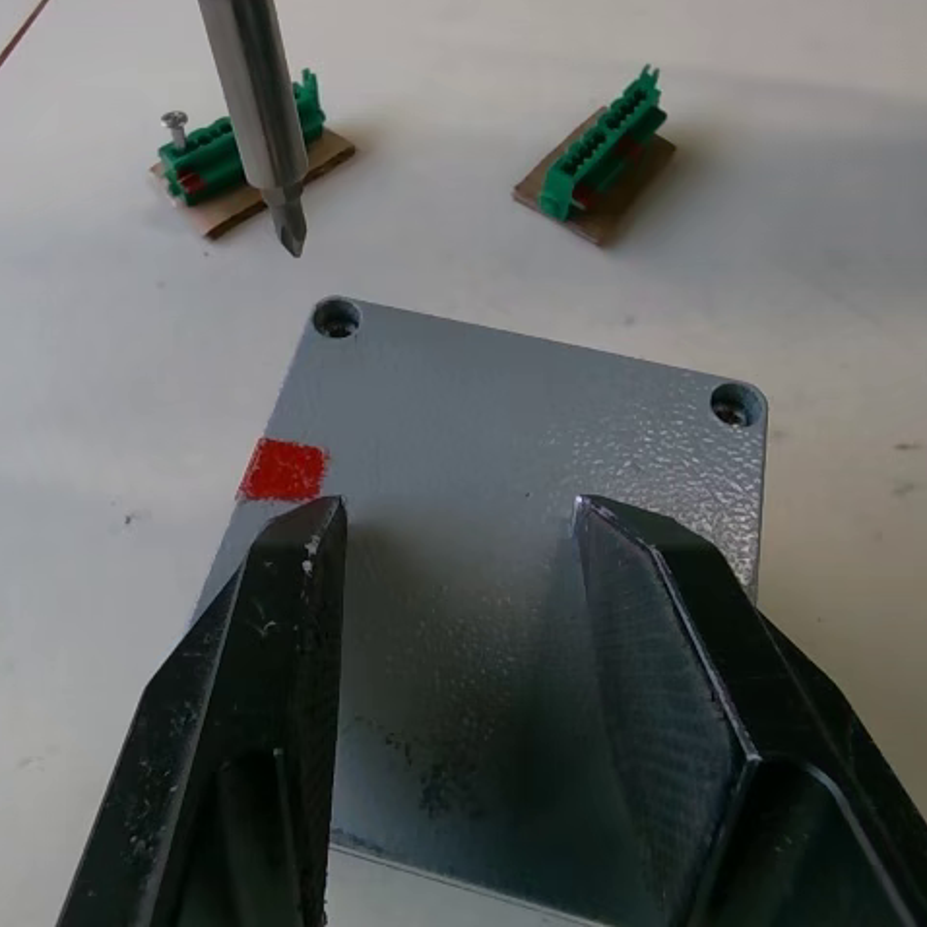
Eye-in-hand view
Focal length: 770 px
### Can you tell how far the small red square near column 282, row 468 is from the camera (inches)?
That's 4 inches.

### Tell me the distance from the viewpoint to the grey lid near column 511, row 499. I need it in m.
Maybe 0.10 meters.

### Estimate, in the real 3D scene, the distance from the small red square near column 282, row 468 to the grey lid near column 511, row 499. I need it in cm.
I get 3 centimeters.

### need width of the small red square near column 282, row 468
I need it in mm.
11 millimeters, roughly.

